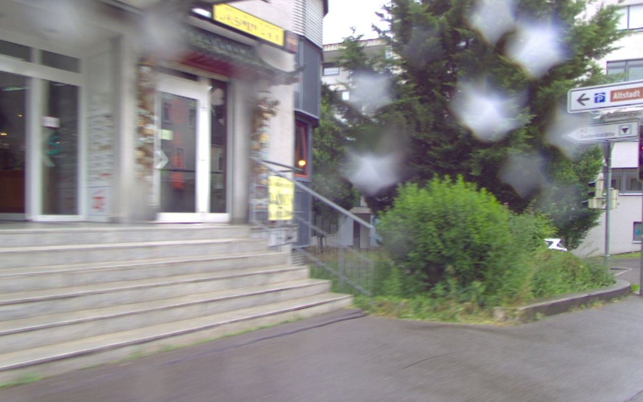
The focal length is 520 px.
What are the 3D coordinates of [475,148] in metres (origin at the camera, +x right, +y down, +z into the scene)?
(3.74, -1.22, 13.20)

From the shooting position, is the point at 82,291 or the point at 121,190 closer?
the point at 82,291

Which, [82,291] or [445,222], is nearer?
[82,291]

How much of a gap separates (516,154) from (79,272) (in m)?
10.8

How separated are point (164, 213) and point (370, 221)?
3473mm

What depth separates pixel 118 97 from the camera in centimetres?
767

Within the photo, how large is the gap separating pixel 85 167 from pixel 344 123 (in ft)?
38.1

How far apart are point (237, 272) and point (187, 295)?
0.82m

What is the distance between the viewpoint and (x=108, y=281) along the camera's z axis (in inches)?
198

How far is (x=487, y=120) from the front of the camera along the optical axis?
12704 mm

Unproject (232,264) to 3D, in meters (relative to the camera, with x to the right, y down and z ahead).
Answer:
(-1.14, 0.78, 6.53)

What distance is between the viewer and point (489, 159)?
1331 centimetres

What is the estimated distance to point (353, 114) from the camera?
660 inches

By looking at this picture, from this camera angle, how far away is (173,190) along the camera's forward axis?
10.2 m

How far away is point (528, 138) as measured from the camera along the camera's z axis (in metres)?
14.4

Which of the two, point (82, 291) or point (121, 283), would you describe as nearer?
point (82, 291)

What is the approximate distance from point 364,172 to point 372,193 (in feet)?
3.07

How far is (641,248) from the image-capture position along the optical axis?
3037 centimetres

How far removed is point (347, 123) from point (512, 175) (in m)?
6.33

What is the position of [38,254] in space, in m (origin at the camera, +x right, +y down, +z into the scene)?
(-2.77, 0.50, 4.85)

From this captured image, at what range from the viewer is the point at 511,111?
43.6 ft

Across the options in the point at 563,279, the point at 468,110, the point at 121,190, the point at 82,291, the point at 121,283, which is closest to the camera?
the point at 82,291

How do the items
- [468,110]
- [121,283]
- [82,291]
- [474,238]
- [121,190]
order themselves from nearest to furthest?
[82,291], [121,283], [121,190], [474,238], [468,110]
